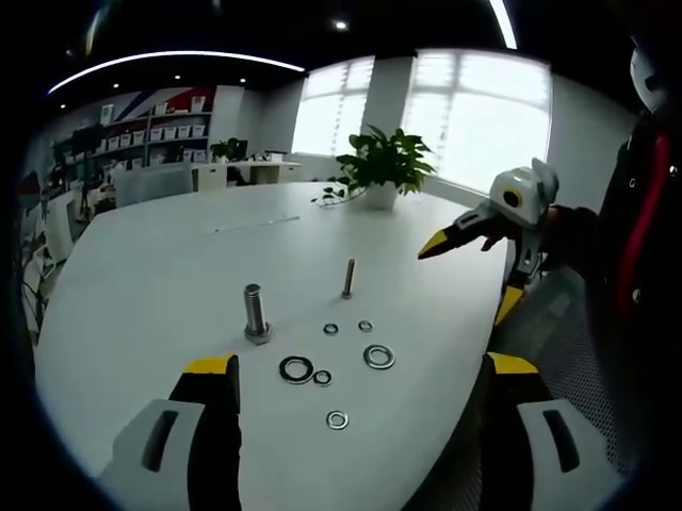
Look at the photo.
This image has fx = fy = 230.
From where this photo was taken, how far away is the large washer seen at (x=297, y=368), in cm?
roughly 21 cm
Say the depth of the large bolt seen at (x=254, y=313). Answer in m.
roughly 0.21 m
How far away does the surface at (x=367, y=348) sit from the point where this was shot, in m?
roughly 0.25 m
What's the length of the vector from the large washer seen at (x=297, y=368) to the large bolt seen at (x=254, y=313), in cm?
roughly 7 cm
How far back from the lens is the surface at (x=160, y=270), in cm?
roughly 29 cm
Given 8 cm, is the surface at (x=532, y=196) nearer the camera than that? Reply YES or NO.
NO
